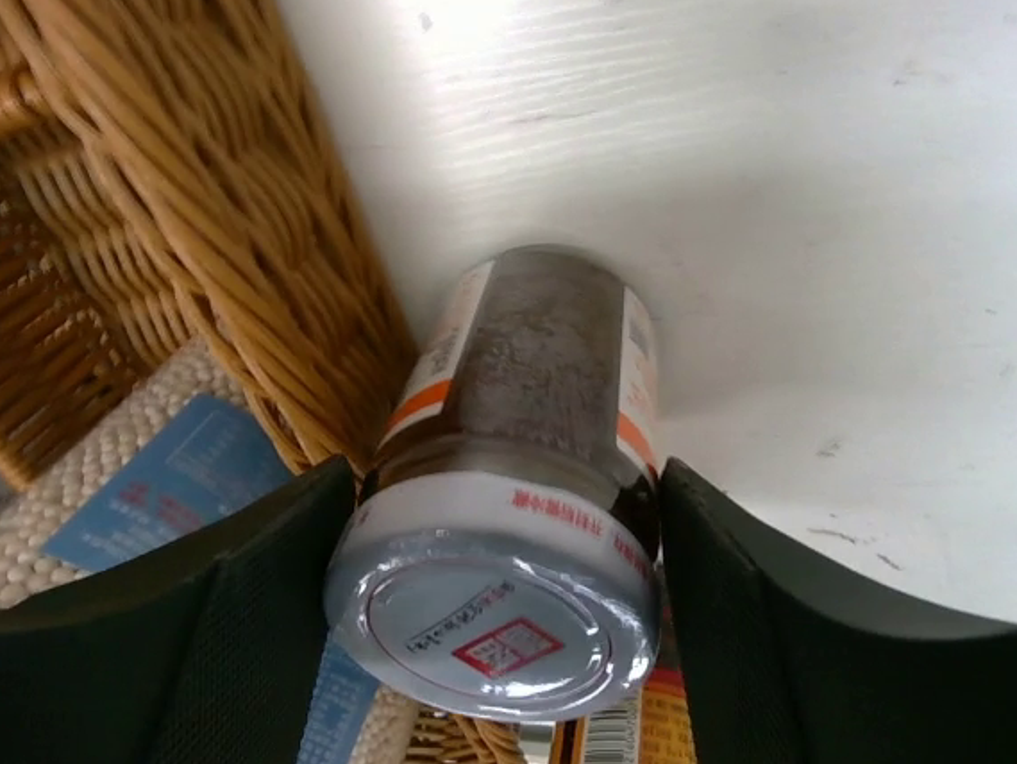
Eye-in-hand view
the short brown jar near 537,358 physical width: 2.2 inches
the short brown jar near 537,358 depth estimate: 5.7 inches
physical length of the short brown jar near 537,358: 4.2 inches
